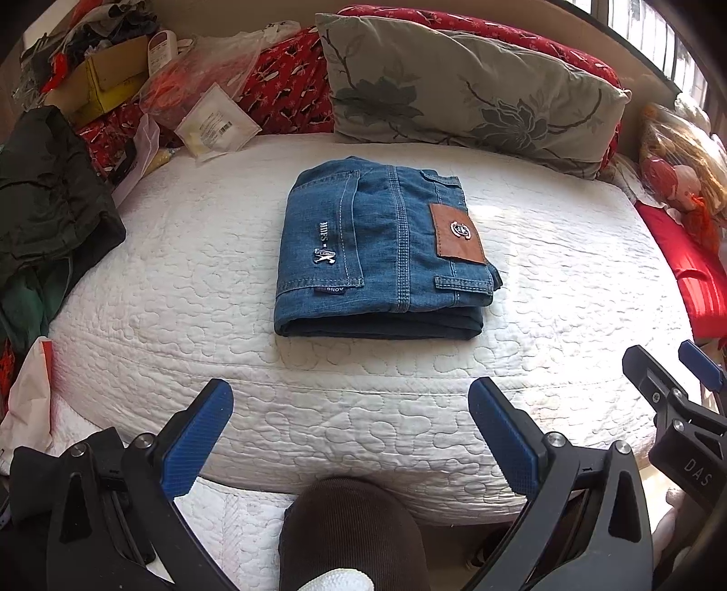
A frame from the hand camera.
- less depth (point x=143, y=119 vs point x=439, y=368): point x=439, y=368
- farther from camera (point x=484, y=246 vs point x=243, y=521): point x=484, y=246
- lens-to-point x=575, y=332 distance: 24.5 cm
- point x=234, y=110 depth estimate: 47.3 cm
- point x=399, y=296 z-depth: 21.7 cm
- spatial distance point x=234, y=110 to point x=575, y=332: 71.7 cm
